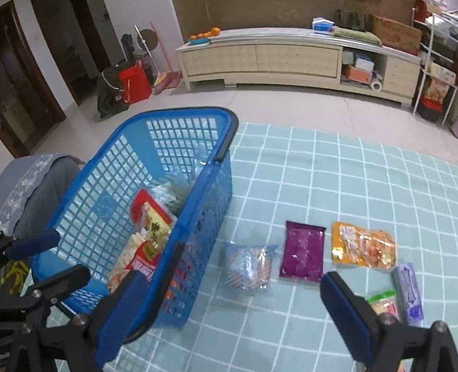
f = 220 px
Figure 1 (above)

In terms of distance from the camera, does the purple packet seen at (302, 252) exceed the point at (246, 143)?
no
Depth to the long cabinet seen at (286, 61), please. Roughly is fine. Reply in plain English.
Around 50 inches.
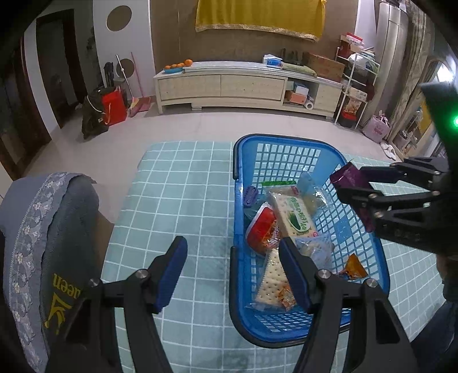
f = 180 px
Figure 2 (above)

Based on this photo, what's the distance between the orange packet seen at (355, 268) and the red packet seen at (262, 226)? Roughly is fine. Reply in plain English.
~6 inches
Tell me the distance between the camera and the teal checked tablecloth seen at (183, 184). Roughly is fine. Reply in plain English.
Maybe 14 inches.
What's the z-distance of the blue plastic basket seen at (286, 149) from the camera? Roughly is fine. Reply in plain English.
10 inches or so.
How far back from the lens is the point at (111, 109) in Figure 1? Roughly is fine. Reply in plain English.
65 inches.
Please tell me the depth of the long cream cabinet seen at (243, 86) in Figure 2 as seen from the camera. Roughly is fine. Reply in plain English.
It's about 50 inches away.
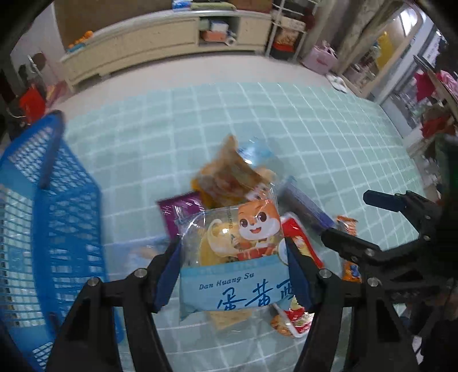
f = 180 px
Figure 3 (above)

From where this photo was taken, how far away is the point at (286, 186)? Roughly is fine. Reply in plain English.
It's 8 inches away.
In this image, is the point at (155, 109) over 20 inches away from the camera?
no
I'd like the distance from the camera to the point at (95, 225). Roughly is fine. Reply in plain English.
I'd say 6 inches.
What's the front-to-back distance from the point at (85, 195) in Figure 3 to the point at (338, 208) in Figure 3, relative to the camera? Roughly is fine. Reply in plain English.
Approximately 4 inches.
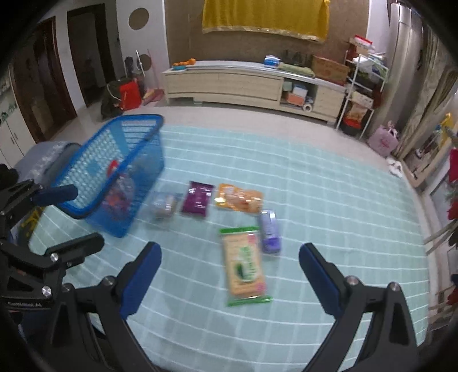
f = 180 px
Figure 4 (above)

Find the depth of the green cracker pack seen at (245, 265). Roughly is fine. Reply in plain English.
Maybe 10 inches.
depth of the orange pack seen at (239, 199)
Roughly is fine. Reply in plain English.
Estimated at 13 inches.
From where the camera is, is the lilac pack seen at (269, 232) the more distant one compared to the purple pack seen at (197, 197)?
no
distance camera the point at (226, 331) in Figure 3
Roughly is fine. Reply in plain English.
Estimated at 6 inches.
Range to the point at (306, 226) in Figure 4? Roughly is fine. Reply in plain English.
Looks like 12 inches.
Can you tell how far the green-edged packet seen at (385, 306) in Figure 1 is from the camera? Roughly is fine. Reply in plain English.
Looks like 7 inches.
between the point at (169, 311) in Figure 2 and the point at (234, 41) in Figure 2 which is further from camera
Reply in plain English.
Farther: the point at (234, 41) in Figure 2
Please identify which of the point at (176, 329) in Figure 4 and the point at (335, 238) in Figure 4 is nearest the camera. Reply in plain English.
Pretty sure it's the point at (176, 329) in Figure 4.
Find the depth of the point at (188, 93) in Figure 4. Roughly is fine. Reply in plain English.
It's about 58 inches away.
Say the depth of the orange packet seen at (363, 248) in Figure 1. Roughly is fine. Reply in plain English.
About 9 inches.
